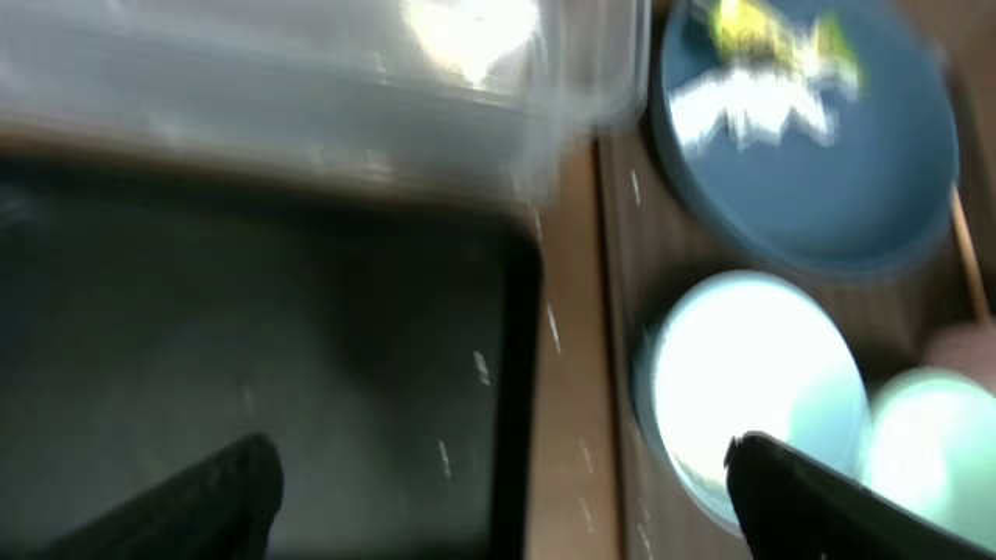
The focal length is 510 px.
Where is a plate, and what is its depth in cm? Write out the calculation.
Location: (810, 171)
Edge pixels: (654, 138), (956, 138)
Span in the image = 956 - 654 = 302 px
Actual span ≈ 19.0 cm
Depth = focal length × actual span / span in the image = 510 × 19.0 / 302 = 32.1 cm
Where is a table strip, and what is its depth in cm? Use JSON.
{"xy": [570, 343], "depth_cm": 28.7}
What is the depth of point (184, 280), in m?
0.249
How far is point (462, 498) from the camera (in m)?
0.255
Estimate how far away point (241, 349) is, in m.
0.248
